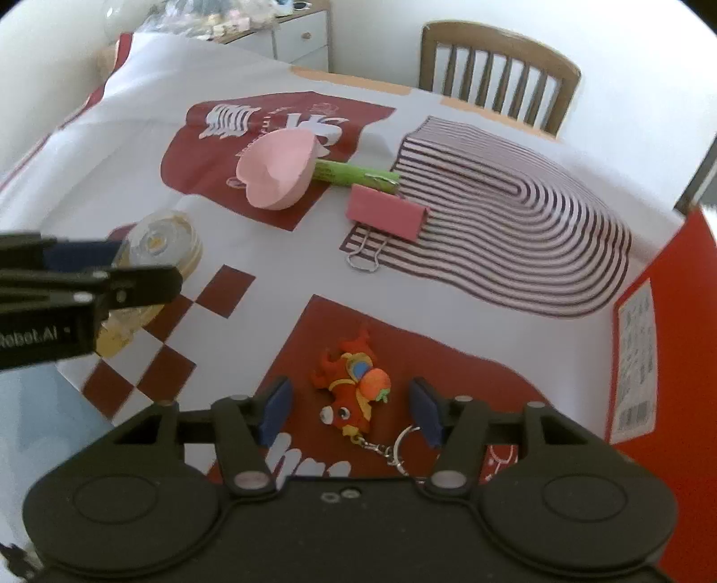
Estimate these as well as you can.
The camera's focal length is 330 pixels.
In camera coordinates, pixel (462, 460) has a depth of 6 cm.
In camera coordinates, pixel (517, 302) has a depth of 19 cm.
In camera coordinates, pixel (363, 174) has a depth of 24 cm.
